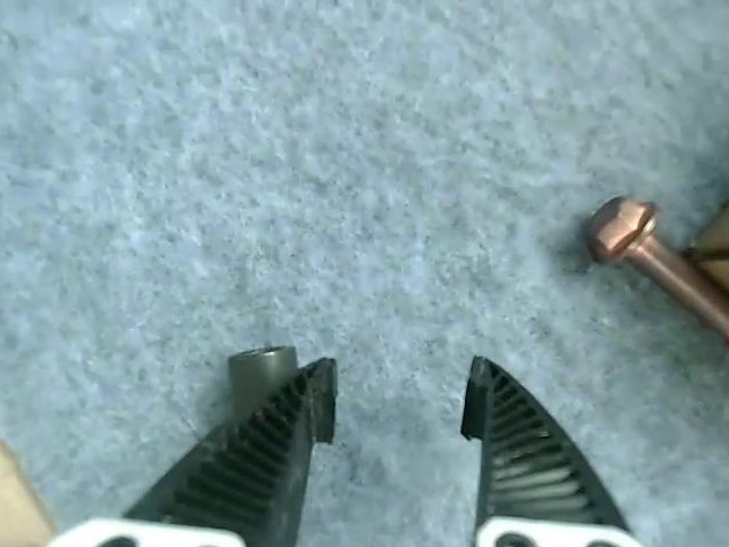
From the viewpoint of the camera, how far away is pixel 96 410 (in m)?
0.147

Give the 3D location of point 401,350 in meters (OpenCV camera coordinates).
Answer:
(0.010, 0.021, 0.144)

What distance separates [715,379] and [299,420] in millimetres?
115

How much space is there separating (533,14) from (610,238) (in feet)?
0.227

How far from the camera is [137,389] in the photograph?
146 mm

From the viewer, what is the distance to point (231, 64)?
15.0 cm

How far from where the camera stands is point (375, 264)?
14.6 cm

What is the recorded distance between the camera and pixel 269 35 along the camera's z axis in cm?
15.0

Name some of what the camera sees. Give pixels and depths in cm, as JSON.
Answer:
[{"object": "loose bolt", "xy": [660, 257], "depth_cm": 13.3}, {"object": "counter", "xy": [376, 171], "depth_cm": 14.7}]

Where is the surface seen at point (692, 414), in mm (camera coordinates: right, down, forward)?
(90, 39, 140)

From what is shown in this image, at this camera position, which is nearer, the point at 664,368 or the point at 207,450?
the point at 207,450

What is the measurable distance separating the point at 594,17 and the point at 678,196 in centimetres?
5.6

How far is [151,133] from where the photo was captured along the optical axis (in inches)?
5.90

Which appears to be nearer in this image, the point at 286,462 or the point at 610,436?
the point at 286,462

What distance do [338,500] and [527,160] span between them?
0.354 feet

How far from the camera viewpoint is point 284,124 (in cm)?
14.9

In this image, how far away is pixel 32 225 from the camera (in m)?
0.150
